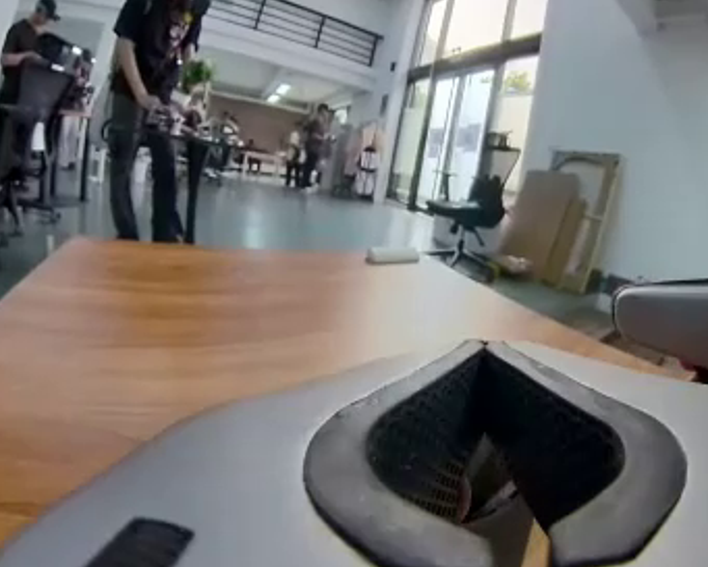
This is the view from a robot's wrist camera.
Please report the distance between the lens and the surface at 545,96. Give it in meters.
about 2.242m
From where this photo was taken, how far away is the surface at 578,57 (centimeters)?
about 183.5cm
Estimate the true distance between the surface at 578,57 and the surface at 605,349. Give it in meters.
about 2.961m
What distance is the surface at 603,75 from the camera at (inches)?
about 65.5in
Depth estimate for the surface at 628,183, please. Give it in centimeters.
about 168.9cm
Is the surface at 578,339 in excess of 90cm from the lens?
no
